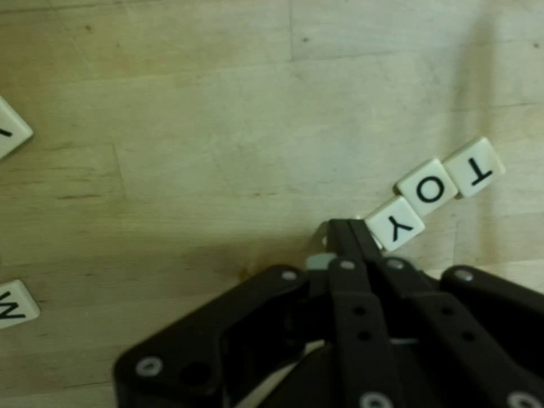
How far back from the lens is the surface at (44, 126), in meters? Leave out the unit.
0.151
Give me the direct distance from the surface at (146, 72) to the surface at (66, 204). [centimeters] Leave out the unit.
6.2
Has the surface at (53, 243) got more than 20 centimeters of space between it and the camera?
no
